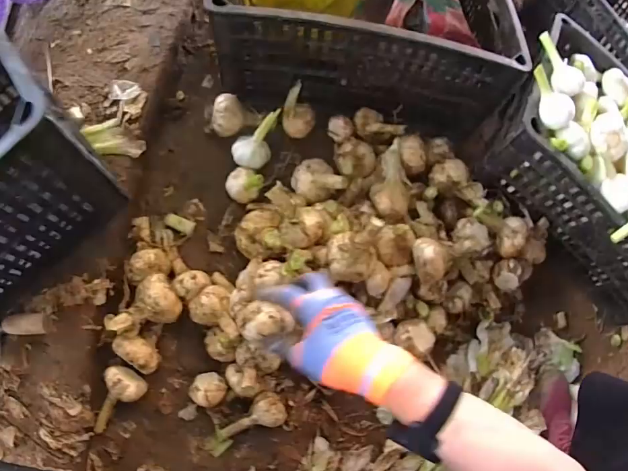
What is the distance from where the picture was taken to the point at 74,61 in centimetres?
54.5

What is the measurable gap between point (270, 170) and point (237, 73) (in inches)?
6.29

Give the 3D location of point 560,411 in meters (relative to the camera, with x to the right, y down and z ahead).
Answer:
(0.425, 0.270, 0.555)

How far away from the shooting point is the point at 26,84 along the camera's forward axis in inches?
10.88

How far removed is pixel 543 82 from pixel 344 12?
29.1cm

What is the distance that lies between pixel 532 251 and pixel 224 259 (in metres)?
0.492

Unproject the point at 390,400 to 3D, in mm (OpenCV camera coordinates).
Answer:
(71, 142, 341)

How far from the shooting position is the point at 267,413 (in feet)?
1.733

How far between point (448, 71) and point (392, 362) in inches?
15.97

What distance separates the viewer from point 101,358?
0.520 m

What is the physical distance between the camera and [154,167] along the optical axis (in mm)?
602

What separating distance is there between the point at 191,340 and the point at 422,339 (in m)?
0.327

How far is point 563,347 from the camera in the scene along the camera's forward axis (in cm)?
62.4

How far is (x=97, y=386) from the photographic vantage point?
0.504 metres

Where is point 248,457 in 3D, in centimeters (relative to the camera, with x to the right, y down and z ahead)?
(-8.8, 33.4, 55.6)

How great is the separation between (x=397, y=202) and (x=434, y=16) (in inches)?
10.84

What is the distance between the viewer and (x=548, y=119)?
1.553 feet

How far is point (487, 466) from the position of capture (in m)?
0.294
